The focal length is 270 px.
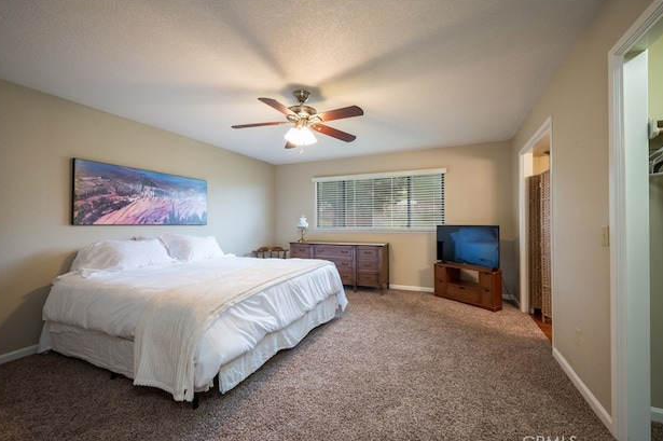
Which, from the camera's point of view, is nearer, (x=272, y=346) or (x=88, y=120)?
(x=272, y=346)

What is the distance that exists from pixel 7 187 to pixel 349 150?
3.99 m

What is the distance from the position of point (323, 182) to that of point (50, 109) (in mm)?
3787

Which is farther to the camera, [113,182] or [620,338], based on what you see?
[113,182]

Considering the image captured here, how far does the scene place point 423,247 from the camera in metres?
4.59

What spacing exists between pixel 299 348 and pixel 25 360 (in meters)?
2.38

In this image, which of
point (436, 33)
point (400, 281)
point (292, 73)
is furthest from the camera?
point (400, 281)

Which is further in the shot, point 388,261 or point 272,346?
point 388,261

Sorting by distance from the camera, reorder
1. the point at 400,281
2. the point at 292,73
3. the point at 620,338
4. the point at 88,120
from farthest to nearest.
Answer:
the point at 400,281 > the point at 88,120 > the point at 292,73 > the point at 620,338

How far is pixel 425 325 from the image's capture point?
304 cm

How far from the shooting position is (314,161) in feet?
17.7

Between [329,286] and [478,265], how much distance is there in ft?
7.27

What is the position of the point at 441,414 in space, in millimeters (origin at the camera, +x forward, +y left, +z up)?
(1626, -680, -1198)

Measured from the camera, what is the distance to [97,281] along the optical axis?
7.35 ft

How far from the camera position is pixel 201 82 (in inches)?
93.8

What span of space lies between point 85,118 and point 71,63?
950 millimetres

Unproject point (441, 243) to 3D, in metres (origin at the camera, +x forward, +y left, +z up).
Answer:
(4.20, -1.75, -0.36)

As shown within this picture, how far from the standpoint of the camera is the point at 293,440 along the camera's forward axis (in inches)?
57.2

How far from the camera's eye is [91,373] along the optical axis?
214cm

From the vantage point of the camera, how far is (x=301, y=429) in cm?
153

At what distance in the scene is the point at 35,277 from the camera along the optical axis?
2.50m

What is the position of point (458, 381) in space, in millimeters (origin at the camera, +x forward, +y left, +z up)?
(1962, -949, -1196)

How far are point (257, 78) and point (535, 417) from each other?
123 inches
